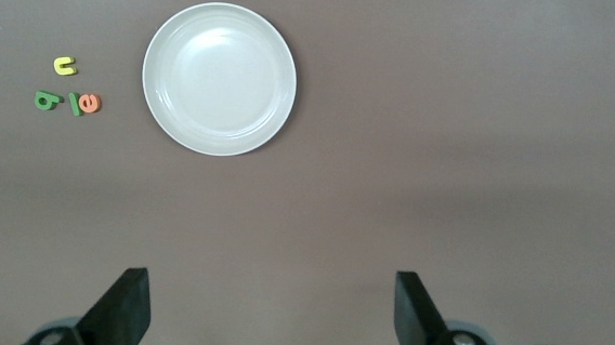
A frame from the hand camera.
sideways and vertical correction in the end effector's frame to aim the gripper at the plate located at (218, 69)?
left: 99mm; up: 91mm

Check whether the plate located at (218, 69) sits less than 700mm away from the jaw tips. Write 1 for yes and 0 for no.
1

